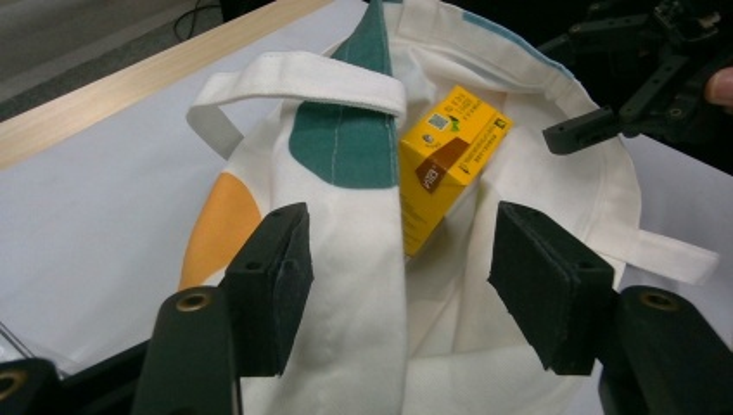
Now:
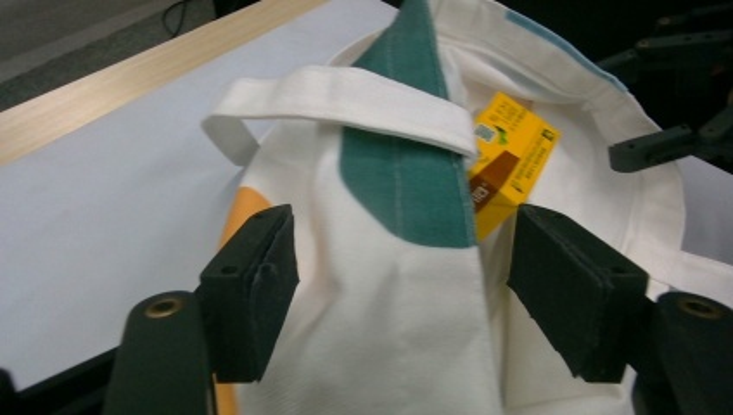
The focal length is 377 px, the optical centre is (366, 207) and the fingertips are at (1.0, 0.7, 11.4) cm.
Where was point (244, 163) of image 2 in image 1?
[228, 154]
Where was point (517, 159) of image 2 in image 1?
[468, 145]
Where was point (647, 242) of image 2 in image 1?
[608, 223]
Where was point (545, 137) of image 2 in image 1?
[497, 125]
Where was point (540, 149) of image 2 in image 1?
[491, 136]
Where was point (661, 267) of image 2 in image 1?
[619, 246]
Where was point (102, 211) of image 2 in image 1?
[105, 201]
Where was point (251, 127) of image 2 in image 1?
[230, 117]
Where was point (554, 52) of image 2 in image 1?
[508, 46]
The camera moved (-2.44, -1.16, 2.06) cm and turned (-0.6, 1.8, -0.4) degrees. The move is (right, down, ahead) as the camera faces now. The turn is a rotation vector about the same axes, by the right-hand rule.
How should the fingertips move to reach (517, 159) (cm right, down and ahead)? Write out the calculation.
Match in image 1: (468, 145)
Lens distortion: small
Corrected for the turn = (468, 145) rotated by (0.6, -1.8, 0.4) degrees = (456, 142)
Shift in x = 456 - 517 = -61 px
Pixels from centre = 456 - 366 = 90 px
Depth = (focal length * move right - pixels from centre * move ahead) / shift = (377 * (-2.44) - 90 * 2.06) / (-61) = (-919.88 - 185.4) / (-61) = -1105.28 / (-61) = 18.1 cm
Right of the camera = (x - centre x) * depth / focal length = (517 - 366) * 18.1 / 377 = 7.2 cm
Down from the camera = (y - centre y) * depth / focal length = (159 - 207) * 18.1 / 377 = -2.3 cm
From the fingertips = (right, down, depth) - fingertips = (7.2, -2.3, 18.1) - (1.0, 0.7, 11.4) = (6.2, -3.0, 6.7) cm
Between the fingers? no
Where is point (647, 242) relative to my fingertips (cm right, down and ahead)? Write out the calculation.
Match in image 1: (608, 223)
Lens distortion: small
Corrected for the turn = (608, 223) rotated by (0.6, -1.8, 0.4) degrees = (591, 220)
Shift in x = 591 - 647 = -56 px
Pixels from centre = 591 - 366 = 225 px
Depth = (focal length * move right - pixels from centre * move ahead) / shift = (377 * (-2.44) - 225 * 2.06) / (-56) = (-919.88 - 463.5) / (-56) = -1383.38 / (-56) = 24.7 cm
Right of the camera ≈ 18.6 cm
Down from the camera ≈ 2.3 cm
From the fingertips = (right, down, depth) - fingertips = (18.6, 2.3, 24.7) - (1.0, 0.7, 11.4) = (17.6, 1.6, 13.3) cm
Between the fingers? no
